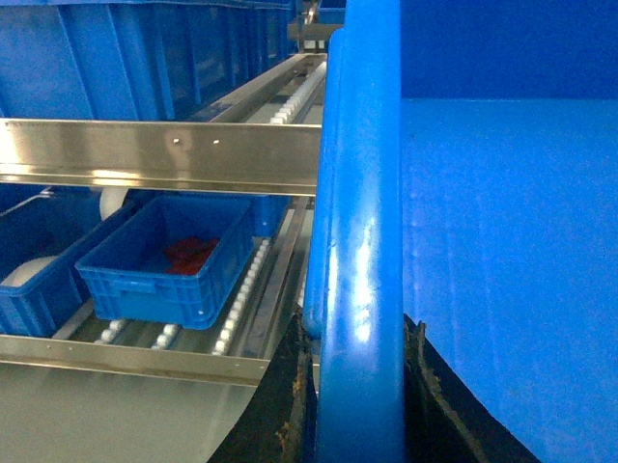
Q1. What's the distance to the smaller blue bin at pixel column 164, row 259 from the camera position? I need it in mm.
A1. around 1221mm

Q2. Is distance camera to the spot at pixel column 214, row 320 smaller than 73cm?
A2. no

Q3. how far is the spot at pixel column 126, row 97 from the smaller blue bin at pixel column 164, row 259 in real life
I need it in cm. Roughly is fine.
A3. around 78cm

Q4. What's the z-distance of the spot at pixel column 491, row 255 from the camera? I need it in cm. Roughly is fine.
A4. around 25cm

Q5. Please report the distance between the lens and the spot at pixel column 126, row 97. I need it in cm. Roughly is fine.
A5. around 52cm

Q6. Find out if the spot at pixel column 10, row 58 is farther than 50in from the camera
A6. no

